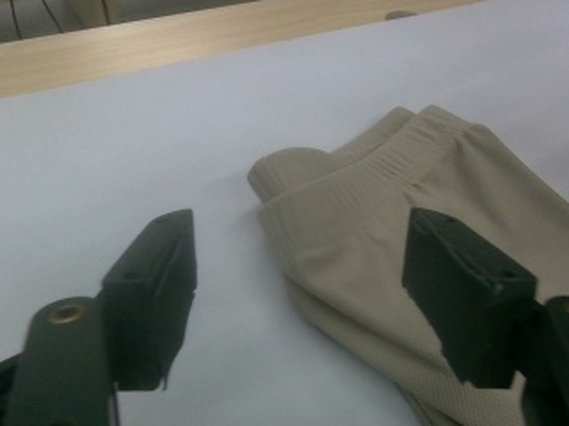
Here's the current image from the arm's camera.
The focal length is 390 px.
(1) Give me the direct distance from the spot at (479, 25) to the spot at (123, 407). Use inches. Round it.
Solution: 15 inches
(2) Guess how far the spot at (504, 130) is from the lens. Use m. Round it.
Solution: 0.25 meters
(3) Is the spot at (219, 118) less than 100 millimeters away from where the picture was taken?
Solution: No
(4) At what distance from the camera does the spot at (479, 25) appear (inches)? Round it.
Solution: 14 inches
